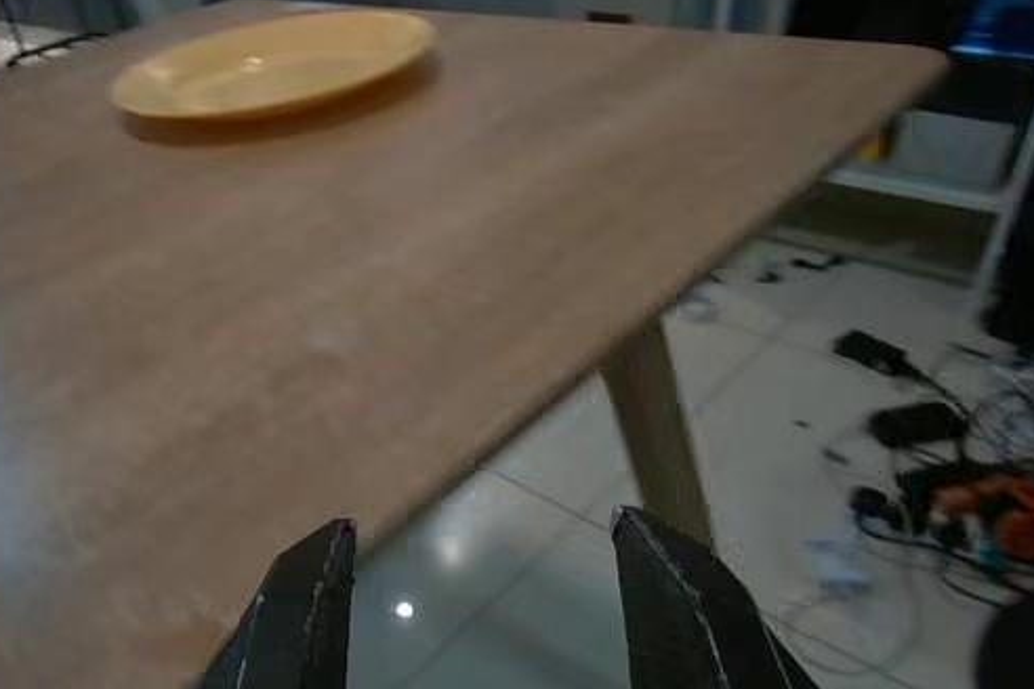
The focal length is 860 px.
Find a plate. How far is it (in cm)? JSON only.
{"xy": [272, 66], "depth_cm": 54.1}
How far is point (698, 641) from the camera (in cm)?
7.9
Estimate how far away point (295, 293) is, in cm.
29.4
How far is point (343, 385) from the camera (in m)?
0.25
